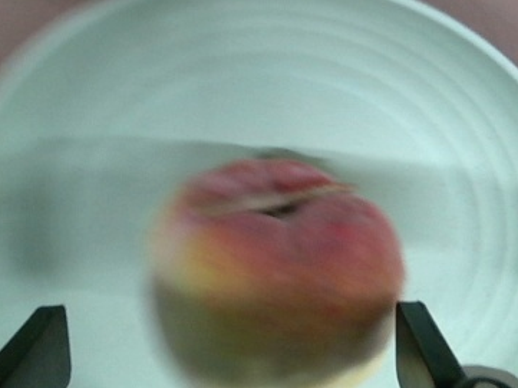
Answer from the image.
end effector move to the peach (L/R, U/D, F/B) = Right by 1.3 centimetres, up by 1.9 centimetres, back by 0.9 centimetres.
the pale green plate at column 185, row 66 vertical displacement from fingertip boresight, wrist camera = Up by 7.3 centimetres.
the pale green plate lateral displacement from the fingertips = Left by 1.8 centimetres.
